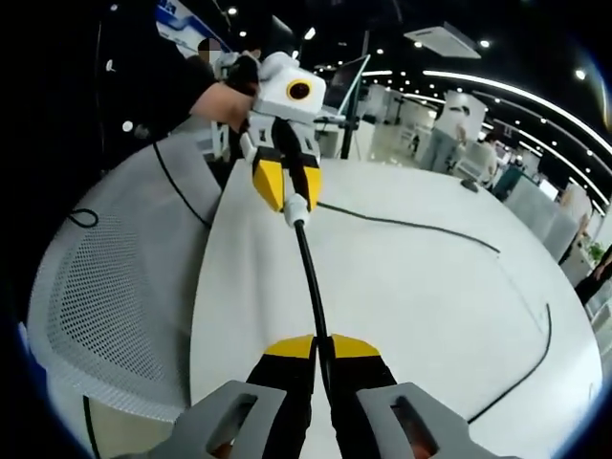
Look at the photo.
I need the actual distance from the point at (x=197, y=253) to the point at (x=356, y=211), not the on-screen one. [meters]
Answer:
0.301 m
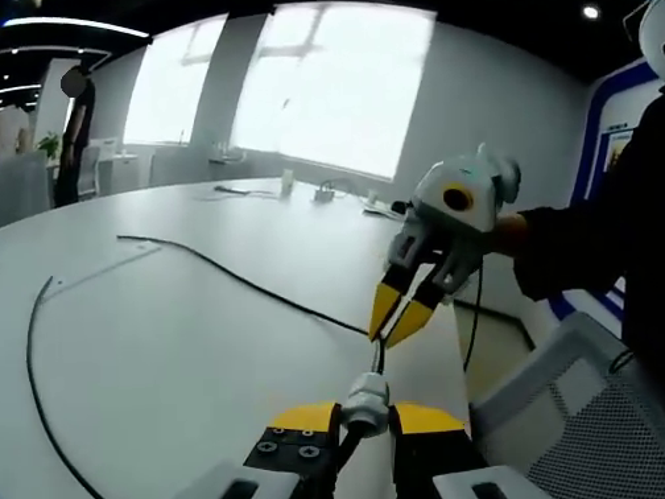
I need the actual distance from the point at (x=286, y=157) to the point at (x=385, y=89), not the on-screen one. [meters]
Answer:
1.099 m
